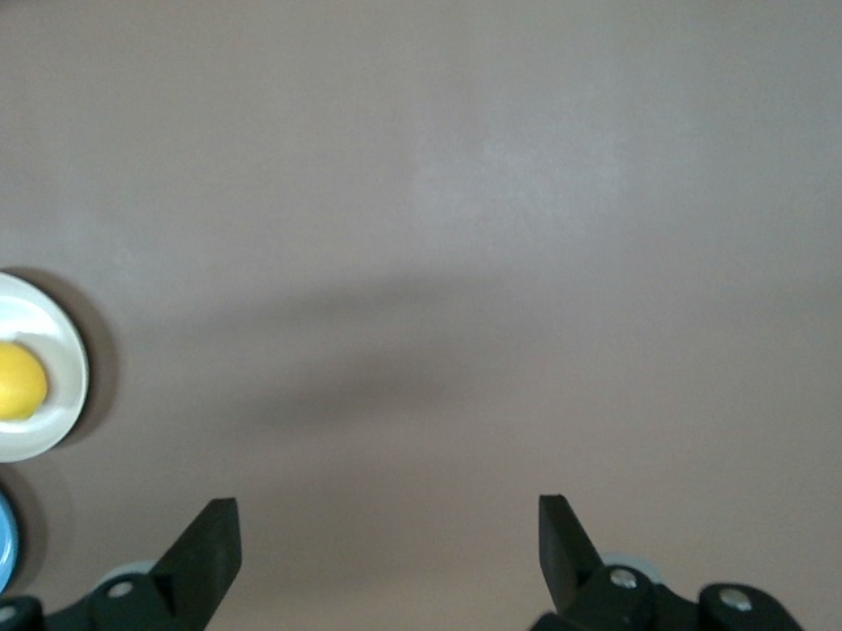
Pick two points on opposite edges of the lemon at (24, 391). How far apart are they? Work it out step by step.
True size ≈ 7.2 cm
Edge pixels: (24, 347), (24, 420)
Size in the image = 420 - 347 = 73 px
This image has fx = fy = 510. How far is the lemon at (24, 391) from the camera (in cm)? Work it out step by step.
Depth = focal length * true size / size in the image = 510 * 7.2 / 73 = 50.3 cm
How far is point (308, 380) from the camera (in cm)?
51.5
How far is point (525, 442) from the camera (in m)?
0.51
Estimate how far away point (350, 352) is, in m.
0.51
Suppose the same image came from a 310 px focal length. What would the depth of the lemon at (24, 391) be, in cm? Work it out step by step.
Depth = focal length * true size / size in the image = 310 * 7.2 / 73 = 30.6 cm
